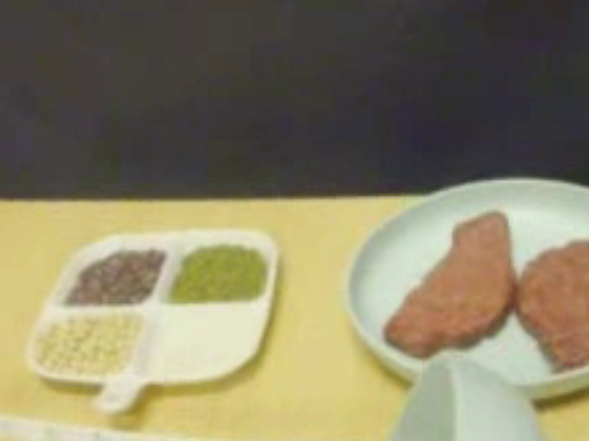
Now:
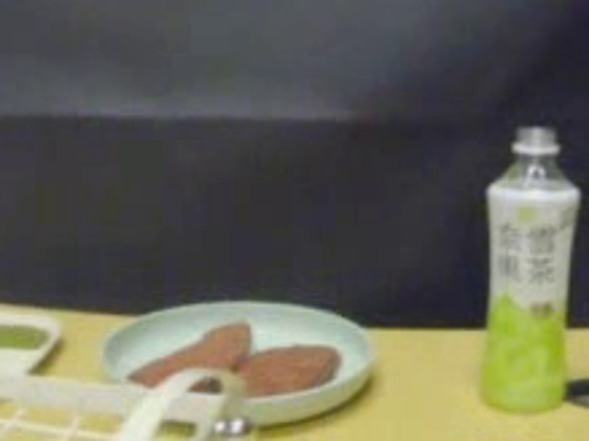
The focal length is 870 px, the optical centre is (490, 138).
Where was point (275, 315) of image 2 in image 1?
[533, 196]
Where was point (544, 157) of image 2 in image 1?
out of view
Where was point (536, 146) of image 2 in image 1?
out of view
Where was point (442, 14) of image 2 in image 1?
out of view
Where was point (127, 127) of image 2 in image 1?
out of view
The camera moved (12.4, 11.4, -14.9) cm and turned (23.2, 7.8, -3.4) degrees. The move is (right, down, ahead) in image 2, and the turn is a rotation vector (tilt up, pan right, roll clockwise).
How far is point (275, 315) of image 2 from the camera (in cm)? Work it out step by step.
In image 1: (533, 196)
Lens distortion: too large to triangulate
Depth by eye ~ 69.0 cm
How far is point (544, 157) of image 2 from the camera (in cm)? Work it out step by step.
In image 1: out of view, so can't triangulate
Depth by eye ~ 56.1 cm
